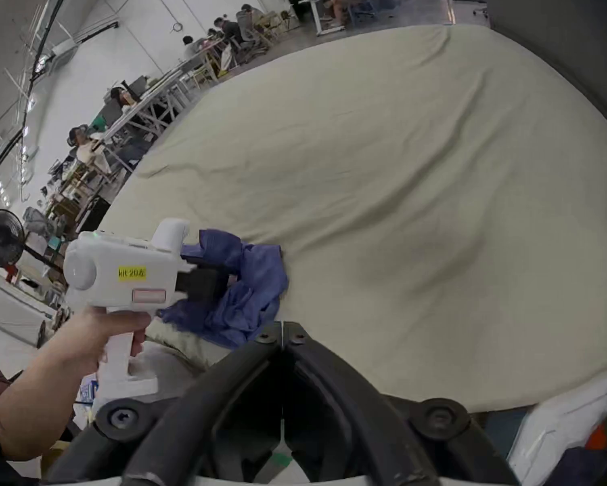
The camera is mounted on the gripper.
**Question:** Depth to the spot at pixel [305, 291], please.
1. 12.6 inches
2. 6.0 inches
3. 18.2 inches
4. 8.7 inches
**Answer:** 1

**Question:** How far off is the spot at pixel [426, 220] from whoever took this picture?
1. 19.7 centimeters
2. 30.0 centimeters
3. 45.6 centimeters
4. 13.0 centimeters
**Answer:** 2

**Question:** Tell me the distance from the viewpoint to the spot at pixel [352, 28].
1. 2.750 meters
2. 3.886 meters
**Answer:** 1

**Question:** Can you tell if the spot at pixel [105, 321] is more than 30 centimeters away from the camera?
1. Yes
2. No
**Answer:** 2

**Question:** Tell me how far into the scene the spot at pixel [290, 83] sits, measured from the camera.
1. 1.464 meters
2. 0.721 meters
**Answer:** 2

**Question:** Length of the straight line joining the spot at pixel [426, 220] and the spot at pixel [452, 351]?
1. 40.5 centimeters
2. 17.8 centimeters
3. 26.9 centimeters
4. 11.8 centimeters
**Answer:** 2

